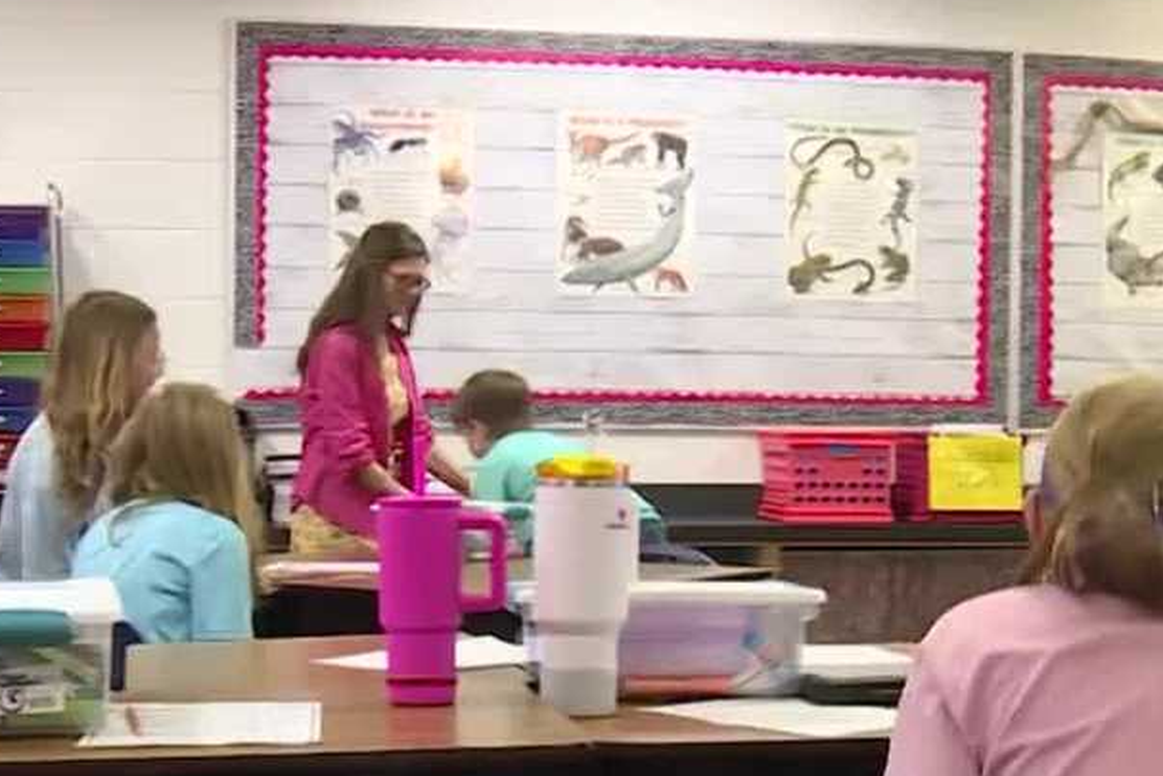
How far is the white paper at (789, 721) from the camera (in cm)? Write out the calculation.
Opposite edges: (650, 708), (891, 730)
Real size ≈ 24.5 cm
Size in pixels = √((891 - 650)² + (730 - 708)²) = 242 px
Focal length ≈ 2160 px
Depth = focal length × real size / size in pixels = 2160 × 24.5 / 242 = 218.7 cm
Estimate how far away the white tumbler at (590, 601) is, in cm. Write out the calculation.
Opposite edges: (590, 453), (577, 717)
Real size ≈ 26.7 cm
Size in pixels = √((590 - 577)² + (717 - 453)²) = 264 px
Depth = focal length × real size / size in pixels = 2160 × 26.7 / 264 = 218.5 cm
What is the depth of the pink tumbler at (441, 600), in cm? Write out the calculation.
Opposite edges: (439, 494), (448, 704)
Real size ≈ 22.0 cm
Size in pixels = √((448 - 439)² + (704 - 494)²) = 210 px
Depth = focal length × real size / size in pixels = 2160 × 22.0 / 210 = 226.3 cm
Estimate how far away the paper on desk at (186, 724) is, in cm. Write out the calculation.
Opposite edges: (98, 724), (323, 724)
Real size ≈ 20.9 cm
Size in pixels = 323 - 98 = 225 px
Depth = focal length × real size / size in pixels = 2160 × 20.9 / 225 = 200.6 cm
